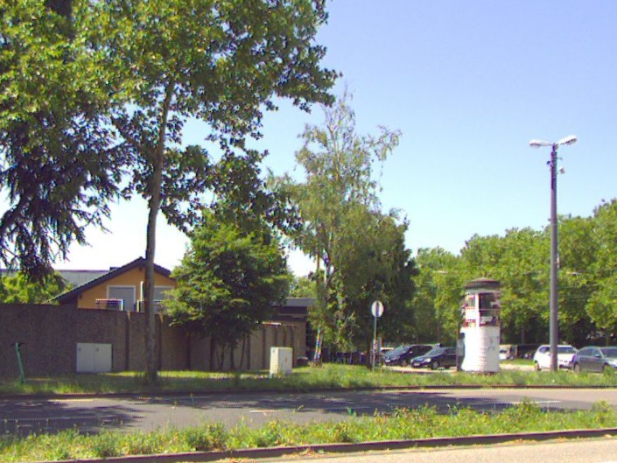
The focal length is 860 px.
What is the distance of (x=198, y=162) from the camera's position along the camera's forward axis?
22.1 meters

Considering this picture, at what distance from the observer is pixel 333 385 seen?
72.5ft

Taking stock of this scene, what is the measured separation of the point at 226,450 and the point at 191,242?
85.2 feet

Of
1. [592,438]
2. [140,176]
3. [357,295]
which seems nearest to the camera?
[592,438]

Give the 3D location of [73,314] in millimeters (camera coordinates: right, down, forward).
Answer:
(-8760, 2910, 31277)

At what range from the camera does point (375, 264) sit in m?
46.8

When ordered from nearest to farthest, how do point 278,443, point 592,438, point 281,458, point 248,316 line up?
point 281,458
point 278,443
point 592,438
point 248,316

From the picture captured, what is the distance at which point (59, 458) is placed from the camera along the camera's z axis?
336 inches

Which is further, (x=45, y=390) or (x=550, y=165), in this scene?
(x=550, y=165)

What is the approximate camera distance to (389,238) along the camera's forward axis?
43.5 m

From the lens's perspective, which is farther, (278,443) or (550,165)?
(550,165)

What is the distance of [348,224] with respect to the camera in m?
42.9

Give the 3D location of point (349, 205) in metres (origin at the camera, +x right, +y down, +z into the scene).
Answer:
(1.91, -1.28, 46.62)

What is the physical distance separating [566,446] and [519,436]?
1.17 metres

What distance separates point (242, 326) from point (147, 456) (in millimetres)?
25662

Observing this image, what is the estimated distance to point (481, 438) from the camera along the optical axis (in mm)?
12586

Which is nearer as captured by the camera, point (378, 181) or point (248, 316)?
point (248, 316)

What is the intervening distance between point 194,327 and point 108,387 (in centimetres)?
1665

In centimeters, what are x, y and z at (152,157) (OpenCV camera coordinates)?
(-364, -169, 2011)

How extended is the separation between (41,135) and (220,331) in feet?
58.7

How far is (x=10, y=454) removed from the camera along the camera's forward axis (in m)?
8.32

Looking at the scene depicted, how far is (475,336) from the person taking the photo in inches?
1584

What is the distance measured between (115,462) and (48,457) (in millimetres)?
754
